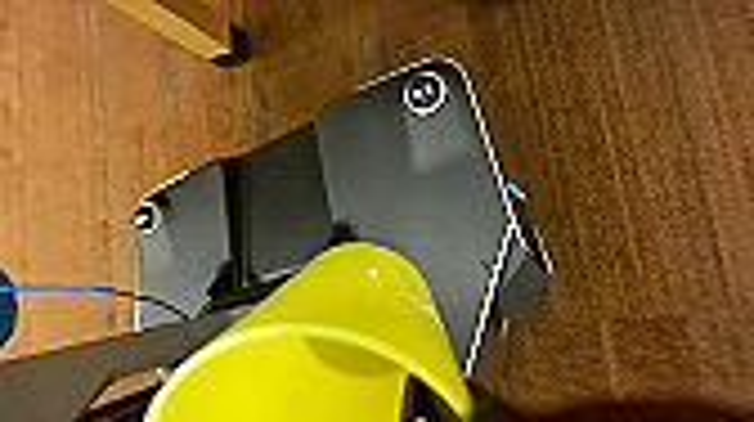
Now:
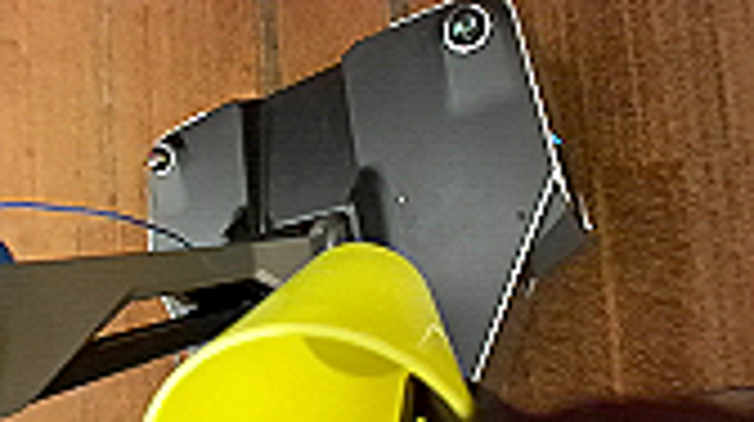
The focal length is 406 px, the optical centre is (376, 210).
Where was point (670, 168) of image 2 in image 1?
[675, 322]
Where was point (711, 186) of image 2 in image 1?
[717, 343]
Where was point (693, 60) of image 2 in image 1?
[686, 217]
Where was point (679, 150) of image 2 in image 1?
[682, 305]
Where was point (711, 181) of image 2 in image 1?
[716, 338]
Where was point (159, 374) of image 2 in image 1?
out of view
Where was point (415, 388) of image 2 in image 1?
on the gripper
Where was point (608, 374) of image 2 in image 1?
out of view
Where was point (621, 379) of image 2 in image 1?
out of view
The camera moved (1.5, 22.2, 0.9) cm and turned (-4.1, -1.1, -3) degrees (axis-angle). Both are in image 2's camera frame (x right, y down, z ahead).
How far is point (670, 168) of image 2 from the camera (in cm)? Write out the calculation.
Same point in image 1: (675, 322)
Lens distortion: small
Without the rotation = (675, 322) rotated by (4.1, 1.1, 3) degrees = (676, 308)
Parallax in y = 308 - 168 = 140 px
Pixels from centre = 308 - 210 = 98 px
Depth = (focal length * move down - pixels from centre * move ahead) / parallax = (406 * 22.2 - 98 * 0.9) / 140 = (9013.2 - 88.2) / 140 = 8925 / 140 = 63.8 cm
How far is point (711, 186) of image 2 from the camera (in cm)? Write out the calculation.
Same point in image 1: (717, 343)
Lens distortion: small
Without the rotation = (717, 343) rotated by (4.1, 1.1, 3) degrees = (716, 331)
Parallax in y = 331 - 186 = 145 px
Pixels from centre = 331 - 210 = 121 px
Depth = (focal length * move down - pixels from centre * move ahead) / parallax = (406 * 22.2 - 121 * 0.9) / 145 = (9013.2 - 108.9) / 145 = 8904.3 / 145 = 61.4 cm
